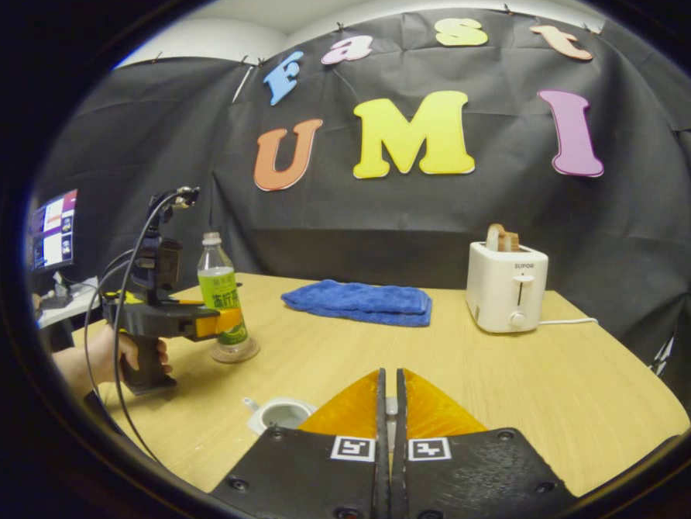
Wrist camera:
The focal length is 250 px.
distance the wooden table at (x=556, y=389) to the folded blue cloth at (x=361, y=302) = 16.9 in
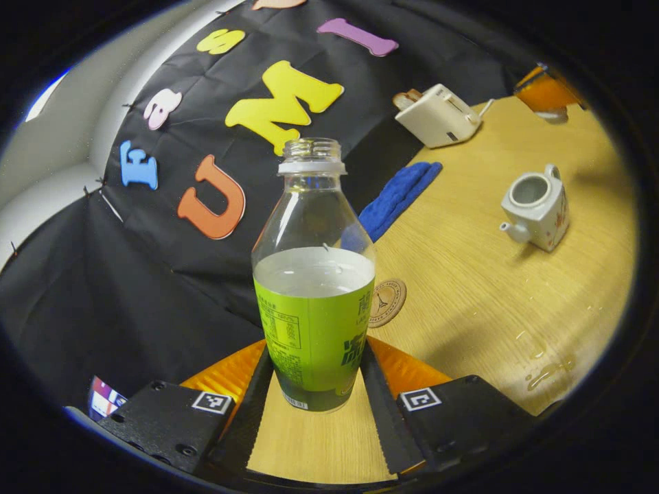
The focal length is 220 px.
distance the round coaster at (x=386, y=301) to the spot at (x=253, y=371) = 9.8 in
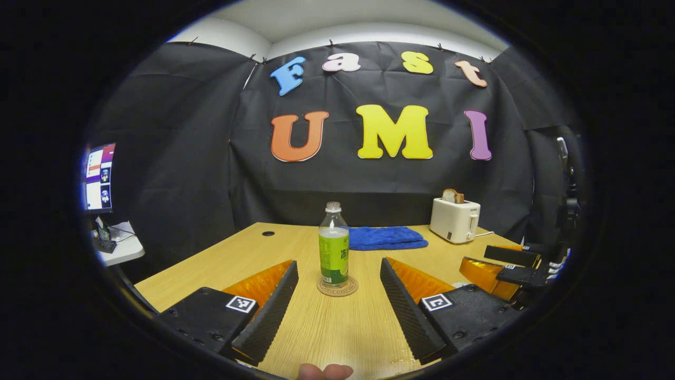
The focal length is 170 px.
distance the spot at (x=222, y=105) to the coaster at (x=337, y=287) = 44.4 in
